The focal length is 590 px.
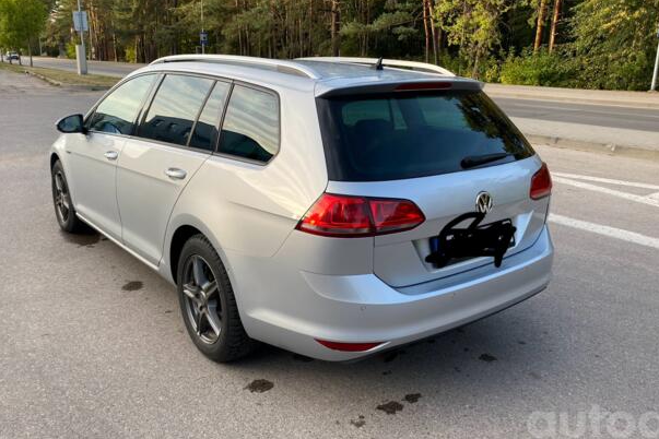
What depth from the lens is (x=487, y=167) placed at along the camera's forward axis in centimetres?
310

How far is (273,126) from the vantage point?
3.00 m

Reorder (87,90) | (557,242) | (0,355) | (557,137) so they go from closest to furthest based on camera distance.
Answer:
(0,355), (557,242), (557,137), (87,90)

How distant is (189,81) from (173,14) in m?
68.3

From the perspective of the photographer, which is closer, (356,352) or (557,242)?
(356,352)

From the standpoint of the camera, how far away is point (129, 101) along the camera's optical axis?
14.2ft

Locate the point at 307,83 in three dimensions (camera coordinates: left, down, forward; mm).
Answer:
(111, -690, 2961)

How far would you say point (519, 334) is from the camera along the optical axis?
12.1 feet

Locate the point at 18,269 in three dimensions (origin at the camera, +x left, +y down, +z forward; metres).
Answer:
(2.52, 0.40, 4.79)

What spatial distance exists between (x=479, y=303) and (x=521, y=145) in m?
1.06

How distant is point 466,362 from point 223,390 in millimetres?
1374

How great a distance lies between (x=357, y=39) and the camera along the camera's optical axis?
4437 centimetres

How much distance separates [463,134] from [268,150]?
1075 millimetres

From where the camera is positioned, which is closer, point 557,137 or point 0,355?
point 0,355

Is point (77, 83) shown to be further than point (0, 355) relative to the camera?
Yes

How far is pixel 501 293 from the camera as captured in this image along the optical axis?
122 inches

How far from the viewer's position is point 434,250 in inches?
111

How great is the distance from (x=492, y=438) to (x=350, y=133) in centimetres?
156

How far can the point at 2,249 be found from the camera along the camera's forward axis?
525 centimetres

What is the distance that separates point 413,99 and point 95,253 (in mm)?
3321

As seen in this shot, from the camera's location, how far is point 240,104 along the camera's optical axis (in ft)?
10.7

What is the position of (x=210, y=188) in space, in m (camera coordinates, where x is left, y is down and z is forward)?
(0.64, -0.17, 3.18)

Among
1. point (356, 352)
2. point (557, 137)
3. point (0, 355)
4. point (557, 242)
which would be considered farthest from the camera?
point (557, 137)
